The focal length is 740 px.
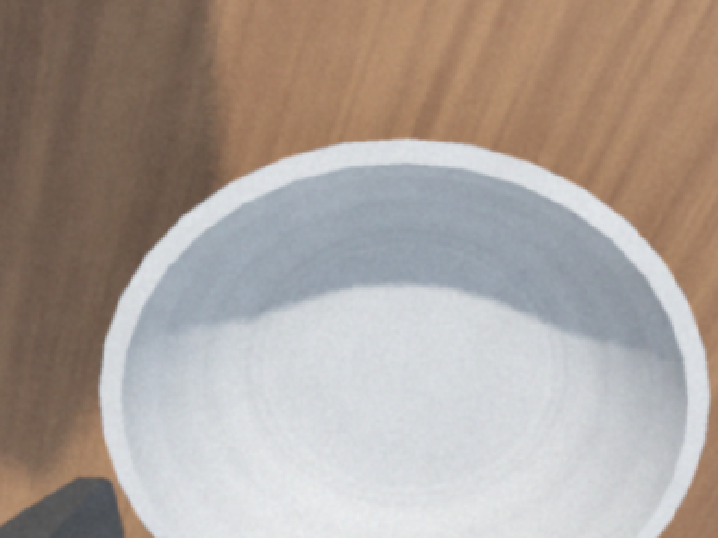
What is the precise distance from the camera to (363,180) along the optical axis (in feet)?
0.333

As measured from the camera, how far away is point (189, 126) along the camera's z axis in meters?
0.116

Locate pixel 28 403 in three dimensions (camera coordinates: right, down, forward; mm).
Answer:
(-59, 24, 139)

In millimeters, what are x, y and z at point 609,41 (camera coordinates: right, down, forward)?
(36, -33, 106)

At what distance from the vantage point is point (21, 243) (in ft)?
0.414

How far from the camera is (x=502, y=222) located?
0.108 m

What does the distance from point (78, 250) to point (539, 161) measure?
0.076m

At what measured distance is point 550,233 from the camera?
0.105 m

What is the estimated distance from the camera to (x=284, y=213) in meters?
0.107

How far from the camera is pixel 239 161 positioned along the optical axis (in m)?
0.118

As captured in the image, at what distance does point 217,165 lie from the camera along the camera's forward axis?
0.118 m
